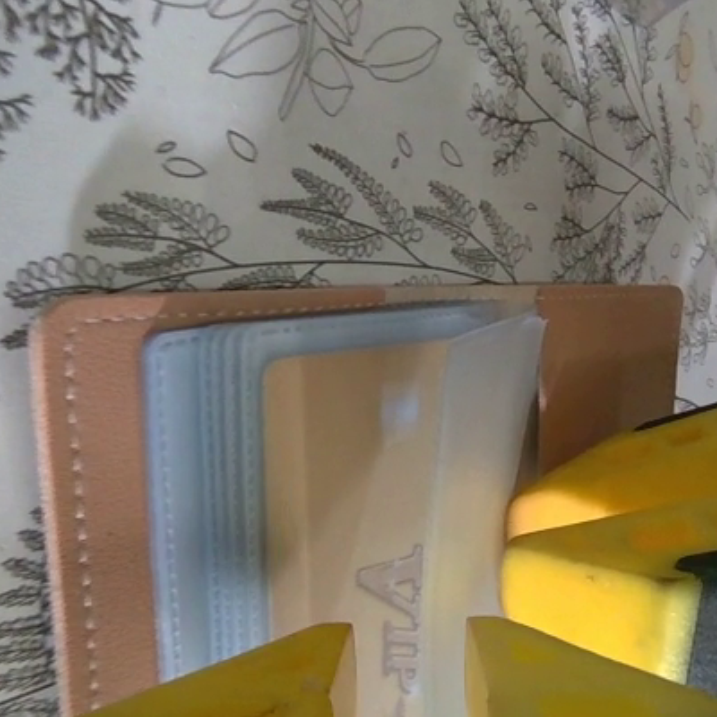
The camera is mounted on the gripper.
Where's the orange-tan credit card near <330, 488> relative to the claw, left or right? From what I can see, left.
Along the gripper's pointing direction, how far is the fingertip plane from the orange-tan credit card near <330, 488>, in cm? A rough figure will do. Something like 2 cm.
